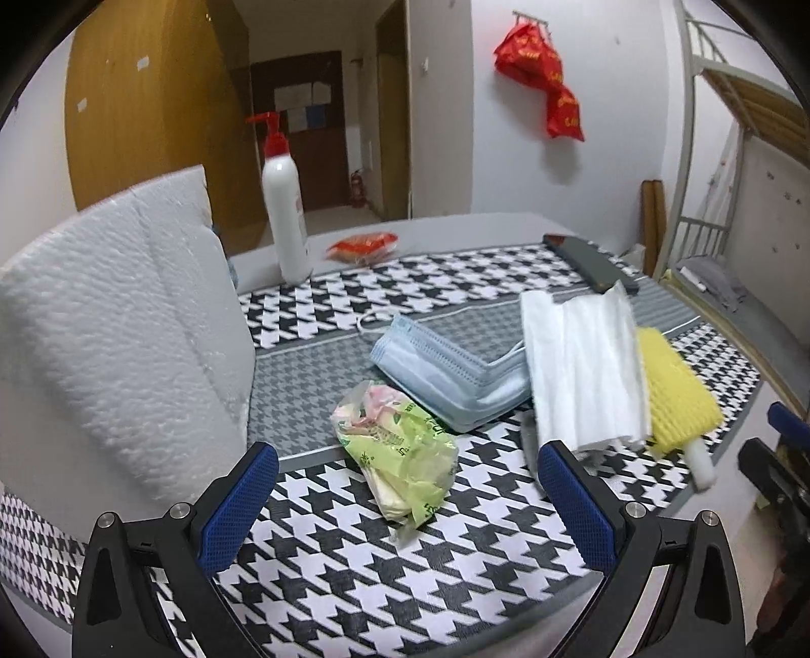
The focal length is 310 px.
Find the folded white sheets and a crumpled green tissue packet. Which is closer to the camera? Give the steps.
Folded white sheets: at (582, 364), depth ~ 16.6 cm
Crumpled green tissue packet: at (400, 450), depth ~ 14.1 cm
Comparison: 14.1 < 16.6
Closer to the camera: crumpled green tissue packet
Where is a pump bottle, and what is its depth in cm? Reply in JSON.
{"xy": [286, 212], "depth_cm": 28.2}
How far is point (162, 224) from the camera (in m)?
0.100
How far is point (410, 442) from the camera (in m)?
0.143
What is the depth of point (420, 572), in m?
0.120
